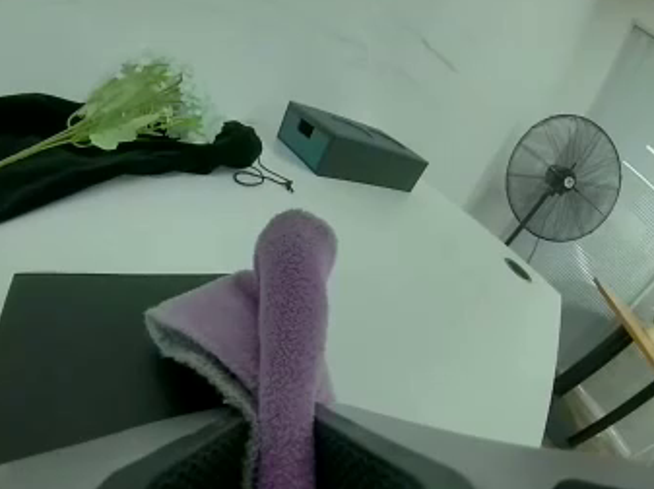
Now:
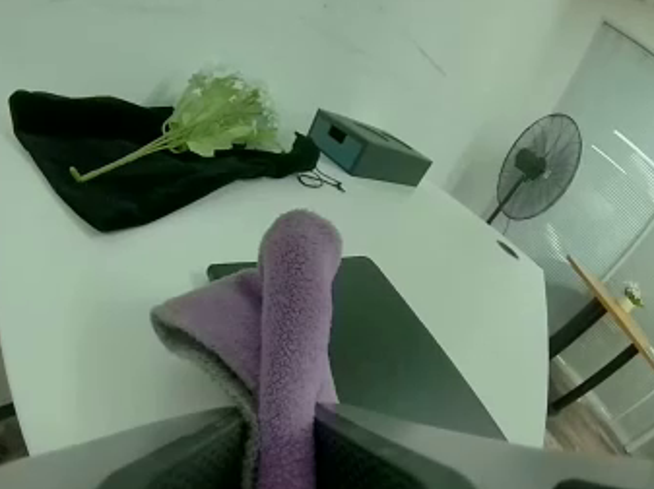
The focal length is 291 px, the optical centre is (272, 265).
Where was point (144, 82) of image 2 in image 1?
[87, 77]
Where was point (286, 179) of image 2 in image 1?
[215, 175]
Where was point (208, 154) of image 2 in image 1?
[111, 147]
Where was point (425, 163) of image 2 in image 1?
[420, 164]
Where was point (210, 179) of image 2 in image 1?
[88, 173]
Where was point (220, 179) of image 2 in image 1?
[101, 173]
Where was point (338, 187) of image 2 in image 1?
[287, 186]
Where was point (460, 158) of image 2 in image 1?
[486, 170]
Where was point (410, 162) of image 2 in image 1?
[399, 162]
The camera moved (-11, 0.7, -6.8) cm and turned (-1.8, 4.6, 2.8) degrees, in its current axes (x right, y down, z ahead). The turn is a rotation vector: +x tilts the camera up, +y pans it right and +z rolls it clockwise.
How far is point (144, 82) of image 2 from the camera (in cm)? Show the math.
In image 1: (87, 77)
Lens distortion: too large to triangulate
Depth by eye: about 34.5 cm
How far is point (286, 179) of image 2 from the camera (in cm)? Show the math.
In image 1: (215, 175)
Lens distortion: small
With the camera's turn undone = (215, 175) rotated by (1.8, -4.6, -2.8) degrees = (185, 167)
Shift in x = 185 - 286 = -101 px
Pixels from centre = 185 - 272 = -87 px
Depth = (focal length * move right - pixels from centre * move ahead) / shift = (291 * (-11) - (-87) * (-6.8)) / (-101) = (-3201 - 591.6) / (-101) = -3792.6 / (-101) = 37.6 cm
